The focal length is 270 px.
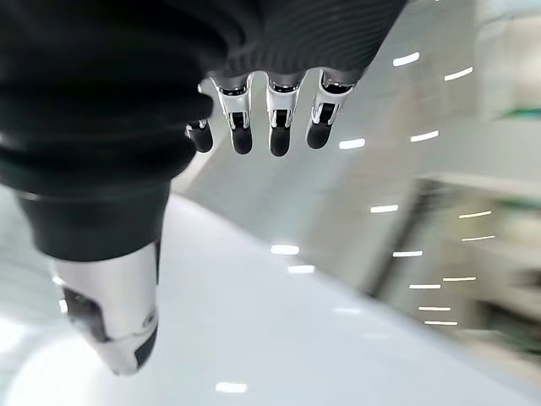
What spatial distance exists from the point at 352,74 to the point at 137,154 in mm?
75

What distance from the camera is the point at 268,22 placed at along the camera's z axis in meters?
0.054

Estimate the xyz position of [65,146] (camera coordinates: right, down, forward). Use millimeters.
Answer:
(-31, -11, 44)

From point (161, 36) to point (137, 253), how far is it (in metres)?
0.043

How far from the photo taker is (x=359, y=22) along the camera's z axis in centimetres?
6.1

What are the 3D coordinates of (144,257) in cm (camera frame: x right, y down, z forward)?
(-2.6, 1.0, 6.2)

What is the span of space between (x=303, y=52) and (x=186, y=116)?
3.8 cm

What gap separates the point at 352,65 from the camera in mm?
80

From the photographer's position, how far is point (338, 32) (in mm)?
63

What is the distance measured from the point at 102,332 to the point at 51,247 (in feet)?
0.095

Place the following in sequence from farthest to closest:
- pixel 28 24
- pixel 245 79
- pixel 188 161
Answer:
1. pixel 245 79
2. pixel 188 161
3. pixel 28 24

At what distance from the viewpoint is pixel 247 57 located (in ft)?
0.220

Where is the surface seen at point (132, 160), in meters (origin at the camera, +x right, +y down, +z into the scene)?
(-0.023, -0.010, 0.049)

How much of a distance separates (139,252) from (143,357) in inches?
1.74

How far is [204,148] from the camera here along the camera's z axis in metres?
0.211

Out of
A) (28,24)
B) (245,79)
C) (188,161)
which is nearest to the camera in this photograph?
(28,24)

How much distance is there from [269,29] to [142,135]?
3.5cm

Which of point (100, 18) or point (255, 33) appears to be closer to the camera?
point (100, 18)

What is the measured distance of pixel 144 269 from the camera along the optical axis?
2.53 inches

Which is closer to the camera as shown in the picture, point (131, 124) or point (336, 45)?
point (131, 124)

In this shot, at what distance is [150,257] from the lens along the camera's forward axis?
0.207ft

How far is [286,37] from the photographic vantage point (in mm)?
61

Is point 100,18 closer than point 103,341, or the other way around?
point 100,18
